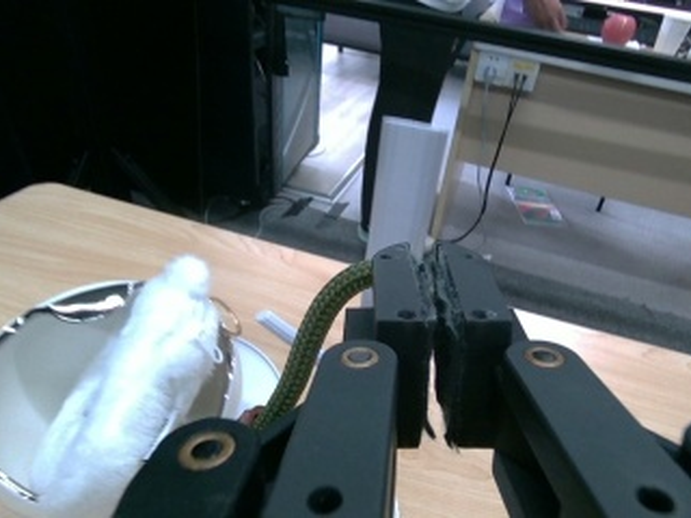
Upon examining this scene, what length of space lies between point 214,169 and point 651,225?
180.4 cm

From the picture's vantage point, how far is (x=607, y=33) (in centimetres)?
111.5

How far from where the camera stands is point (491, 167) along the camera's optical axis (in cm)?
143.5

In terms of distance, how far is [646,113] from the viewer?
1.22 m

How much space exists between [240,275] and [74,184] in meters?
1.16

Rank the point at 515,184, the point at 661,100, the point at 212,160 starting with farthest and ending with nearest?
the point at 515,184
the point at 212,160
the point at 661,100

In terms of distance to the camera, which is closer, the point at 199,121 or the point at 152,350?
the point at 152,350

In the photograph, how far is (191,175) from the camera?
1.48 m

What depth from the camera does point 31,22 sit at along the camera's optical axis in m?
1.17

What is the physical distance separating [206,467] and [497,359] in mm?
46

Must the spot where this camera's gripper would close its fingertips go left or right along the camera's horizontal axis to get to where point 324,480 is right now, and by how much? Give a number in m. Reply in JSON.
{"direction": "left", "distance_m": 0.021}

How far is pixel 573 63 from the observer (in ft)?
3.91

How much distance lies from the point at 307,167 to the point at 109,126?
0.83m

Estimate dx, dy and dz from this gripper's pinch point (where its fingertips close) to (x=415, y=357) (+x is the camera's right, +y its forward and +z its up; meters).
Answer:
(-0.007, -0.032, -0.010)

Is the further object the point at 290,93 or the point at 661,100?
the point at 290,93

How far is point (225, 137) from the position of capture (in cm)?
147.8

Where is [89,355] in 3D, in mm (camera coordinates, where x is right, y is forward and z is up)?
(-158, 305, -60)

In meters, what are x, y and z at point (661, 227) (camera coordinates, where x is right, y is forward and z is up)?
(1.379, 1.927, 0.137)

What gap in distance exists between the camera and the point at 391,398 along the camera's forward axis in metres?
0.06

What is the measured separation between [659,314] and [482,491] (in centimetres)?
150.0

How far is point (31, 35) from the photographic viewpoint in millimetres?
1182

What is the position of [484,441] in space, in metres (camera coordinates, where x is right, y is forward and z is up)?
(0.025, 0.081, -0.032)

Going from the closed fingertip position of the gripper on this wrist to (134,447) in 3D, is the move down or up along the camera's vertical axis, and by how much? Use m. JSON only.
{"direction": "down", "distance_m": 0.073}

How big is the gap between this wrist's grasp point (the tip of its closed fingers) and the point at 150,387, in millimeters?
154

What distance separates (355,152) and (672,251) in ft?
4.69

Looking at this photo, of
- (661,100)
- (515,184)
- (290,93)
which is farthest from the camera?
(515,184)
